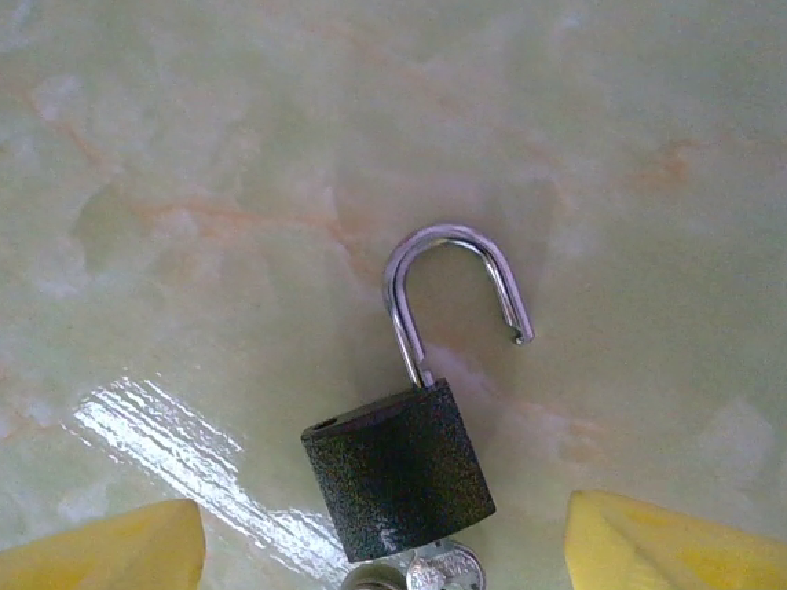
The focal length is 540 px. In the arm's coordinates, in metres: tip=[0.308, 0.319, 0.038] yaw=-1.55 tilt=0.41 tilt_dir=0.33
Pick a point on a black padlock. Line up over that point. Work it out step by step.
Black padlock: pixel (398, 468)
Spot straight below the gripper: (390, 498)
Gap right in the image ~ 0.001 m
Gap up in the image ~ 0.005 m
Image right, in the arm's axes = (cos(yaw), sin(yaw)) = (cos(-1.55), sin(-1.55)) = (0.021, -1.000)
Image up, in the arm's axes = (-sin(yaw), cos(yaw)) = (1.000, 0.021)
Move = gap right * image right + gap up * image up = 0.001 * (0.021, -1.000) + 0.005 * (1.000, 0.021) = (0.005, -0.001) m
Goal = tip + move = (0.308, 0.319) + (0.005, -0.001) = (0.313, 0.318) m
Length of the move = sqrt(0.005**2 + (-0.001)**2) = 0.005 m
Lined up before the move (within 0.02 m)? 0.005 < 0.02, so yes
